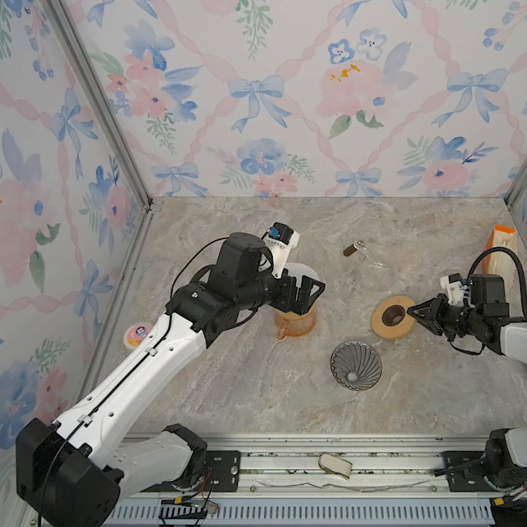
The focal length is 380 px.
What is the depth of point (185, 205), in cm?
122.1
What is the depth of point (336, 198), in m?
1.24
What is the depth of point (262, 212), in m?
1.20
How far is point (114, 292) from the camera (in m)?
1.07
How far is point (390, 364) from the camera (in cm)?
89.7
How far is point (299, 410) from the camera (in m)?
0.83
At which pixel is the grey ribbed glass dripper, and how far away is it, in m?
(356, 365), 0.858 m
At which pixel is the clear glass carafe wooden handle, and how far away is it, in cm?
(351, 247), 101.1 cm
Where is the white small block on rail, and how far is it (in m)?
(333, 464), 0.741 m
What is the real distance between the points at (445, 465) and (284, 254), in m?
0.53
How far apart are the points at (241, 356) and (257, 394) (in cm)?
9.8
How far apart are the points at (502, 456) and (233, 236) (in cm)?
60.2
